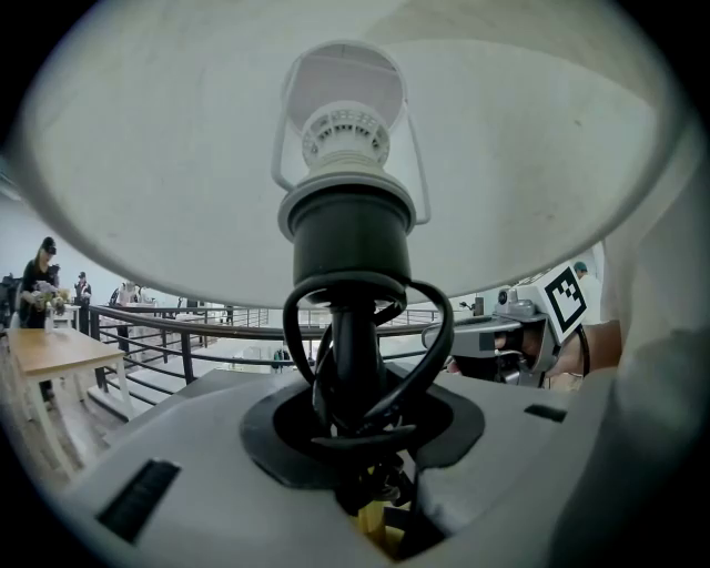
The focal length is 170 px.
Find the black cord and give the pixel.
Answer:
(443, 333)

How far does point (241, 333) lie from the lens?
0.96 m
